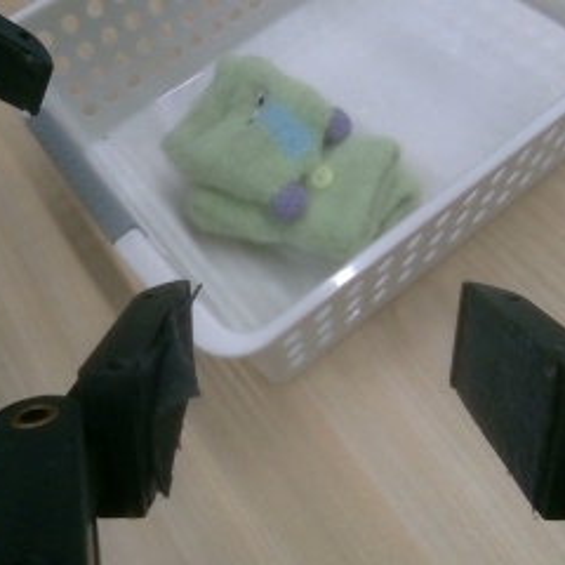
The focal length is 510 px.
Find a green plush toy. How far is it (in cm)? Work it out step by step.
Location: (304, 184)
Edges: (246, 238), (333, 106)
Apparent size = sqrt((333 - 246)^2 + (238 - 106)^2) = 158 px
Physical size ≈ 7.3 cm
Distance = focal length * physical size / apparent size = 510 * 7.3 / 158 = 23.6 cm
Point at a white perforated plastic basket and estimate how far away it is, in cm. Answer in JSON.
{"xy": [490, 81], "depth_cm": 28.4}
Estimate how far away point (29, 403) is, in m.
0.068
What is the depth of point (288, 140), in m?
0.228
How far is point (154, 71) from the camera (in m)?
0.305
